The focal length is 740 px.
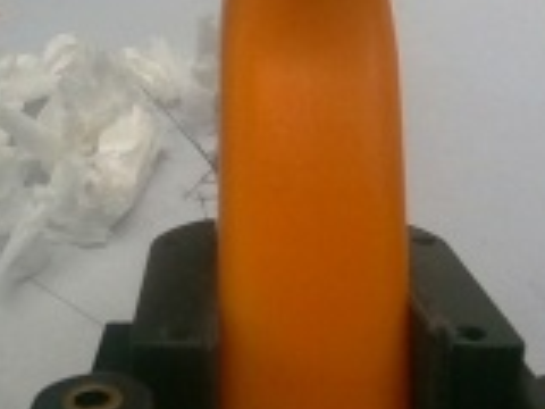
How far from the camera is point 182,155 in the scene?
0.980 feet

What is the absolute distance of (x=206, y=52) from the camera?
0.358 metres

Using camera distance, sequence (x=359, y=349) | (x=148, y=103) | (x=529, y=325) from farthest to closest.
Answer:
(x=148, y=103)
(x=529, y=325)
(x=359, y=349)

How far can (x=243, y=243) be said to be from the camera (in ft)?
0.277

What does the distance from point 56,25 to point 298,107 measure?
1.152 ft

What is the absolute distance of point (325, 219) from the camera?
0.084m

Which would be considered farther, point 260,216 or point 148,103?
point 148,103

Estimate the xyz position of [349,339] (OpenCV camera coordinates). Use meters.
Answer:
(0.008, 0.015, 0.081)

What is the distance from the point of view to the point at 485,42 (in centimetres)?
34.1

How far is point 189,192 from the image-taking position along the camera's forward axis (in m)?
0.281

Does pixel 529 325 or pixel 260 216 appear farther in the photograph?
pixel 529 325

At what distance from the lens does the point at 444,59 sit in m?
0.335

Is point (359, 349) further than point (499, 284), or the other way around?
point (499, 284)

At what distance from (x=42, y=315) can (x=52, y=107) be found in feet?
0.321

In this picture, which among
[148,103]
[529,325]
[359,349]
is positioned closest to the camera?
[359,349]

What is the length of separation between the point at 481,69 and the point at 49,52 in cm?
19.1

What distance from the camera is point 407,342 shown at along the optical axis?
84mm

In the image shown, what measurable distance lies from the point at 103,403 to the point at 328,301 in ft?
0.088

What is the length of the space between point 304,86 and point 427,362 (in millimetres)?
34

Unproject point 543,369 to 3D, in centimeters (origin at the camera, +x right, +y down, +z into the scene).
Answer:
(7.4, 4.6, 20.7)

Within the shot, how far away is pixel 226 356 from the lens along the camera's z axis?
0.272 ft

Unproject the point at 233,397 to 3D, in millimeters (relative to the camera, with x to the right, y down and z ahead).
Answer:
(-4, 21, 81)

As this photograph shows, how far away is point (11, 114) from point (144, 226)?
0.078 meters
